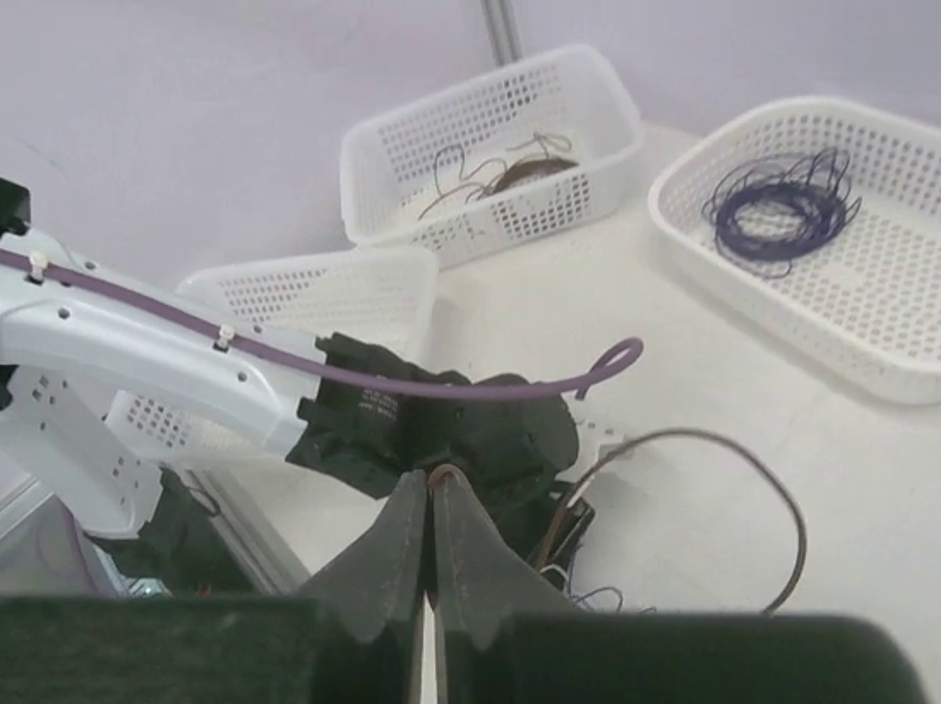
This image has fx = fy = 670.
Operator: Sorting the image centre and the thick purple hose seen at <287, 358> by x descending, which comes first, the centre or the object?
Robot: the centre
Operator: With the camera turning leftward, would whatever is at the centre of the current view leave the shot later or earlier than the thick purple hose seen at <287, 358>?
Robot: earlier
